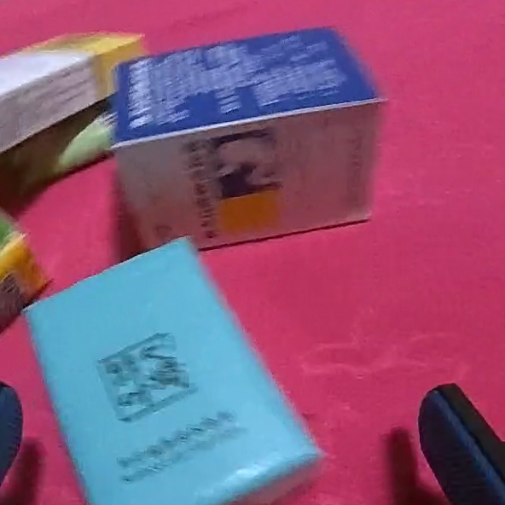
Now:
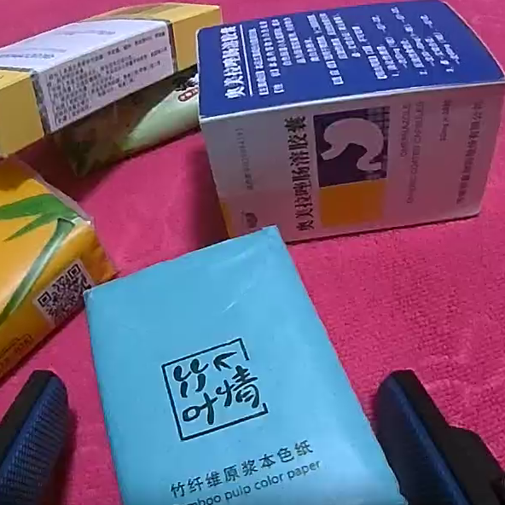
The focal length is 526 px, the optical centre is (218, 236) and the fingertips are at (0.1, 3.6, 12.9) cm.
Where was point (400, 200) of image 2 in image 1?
[294, 209]
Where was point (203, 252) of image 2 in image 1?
[125, 263]
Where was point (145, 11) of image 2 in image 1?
[74, 43]
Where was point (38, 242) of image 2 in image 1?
out of view
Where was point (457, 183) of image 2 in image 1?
[345, 192]
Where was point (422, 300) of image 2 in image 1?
[318, 294]
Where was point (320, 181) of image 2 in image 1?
[219, 195]
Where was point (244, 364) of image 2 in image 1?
[170, 354]
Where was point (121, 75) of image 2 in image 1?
[49, 106]
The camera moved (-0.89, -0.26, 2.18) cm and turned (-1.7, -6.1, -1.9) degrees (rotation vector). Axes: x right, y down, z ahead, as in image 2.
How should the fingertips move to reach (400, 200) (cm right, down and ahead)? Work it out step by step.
Match in image 1: (294, 209)
Lens distortion: too large to triangulate
Estimated depth ≈ 14.0 cm
Right of the camera ≈ 5.1 cm
Down from the camera ≈ -1.0 cm
Offset = (right, down, depth) − fingertips = (5.1, -1.0, 14.0) − (0.1, 3.6, 12.9) = (5.0, -4.6, 1.1) cm
Is that point where the fingertips would close? no
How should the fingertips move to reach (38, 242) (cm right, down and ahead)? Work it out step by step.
Match in image 1: out of view, so can't triangulate
Estimated depth ≈ 13.7 cm
Right of the camera ≈ -4.9 cm
Down from the camera ≈ 0.2 cm
Offset = (right, down, depth) − fingertips = (-4.9, 0.2, 13.7) − (0.1, 3.6, 12.9) = (-5.0, -3.4, 0.8) cm
Is that point where the fingertips would close? no
